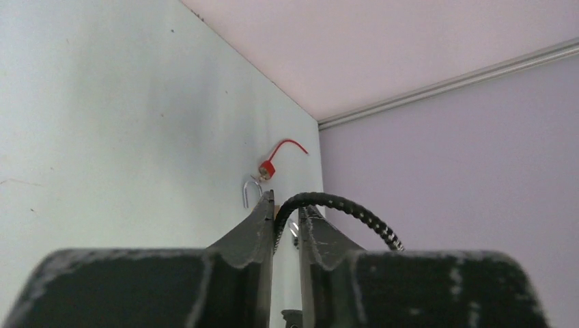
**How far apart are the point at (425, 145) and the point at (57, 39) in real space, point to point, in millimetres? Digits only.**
841

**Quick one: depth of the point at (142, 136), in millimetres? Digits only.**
417

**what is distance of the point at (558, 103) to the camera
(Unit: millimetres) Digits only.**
714

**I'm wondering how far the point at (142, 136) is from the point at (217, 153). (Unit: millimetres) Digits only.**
150

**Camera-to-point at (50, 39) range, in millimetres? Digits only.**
341

